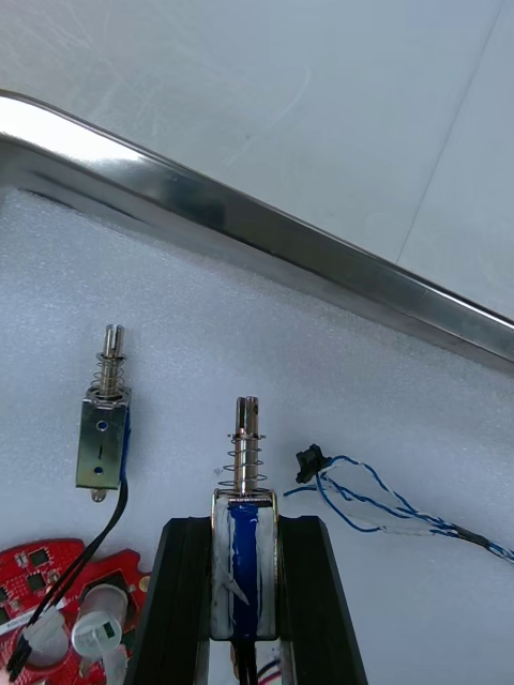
(1) Depth reading at the metal tray at 269,230?
Solution: The metal tray at 269,230 sits about 12 cm away.
(2) Say the depth of the red circuit board at 48,610.
Solution: Around 15 cm.
(3) Check: point 472,544 nearer than 40 cm to camera? Write 1 for yes and 0 for no.
Solution: 1
(4) Checking: how far is point 148,379 from my camera right now?
Solution: Estimated at 15 cm.
(5) Can you tell how far point 110,57 is from the camera?
Solution: Looks like 13 cm.
